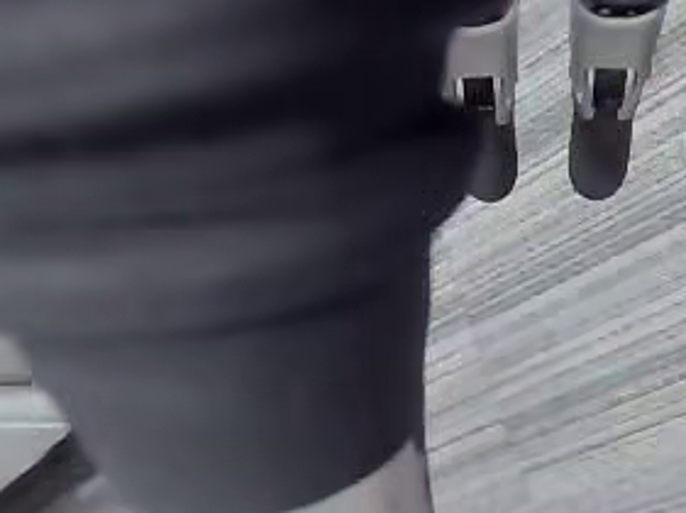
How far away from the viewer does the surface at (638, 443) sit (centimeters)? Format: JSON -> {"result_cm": 53.9}
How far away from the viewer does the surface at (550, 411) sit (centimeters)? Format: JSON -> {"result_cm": 59.5}
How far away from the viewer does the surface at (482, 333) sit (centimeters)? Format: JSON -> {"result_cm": 65.1}
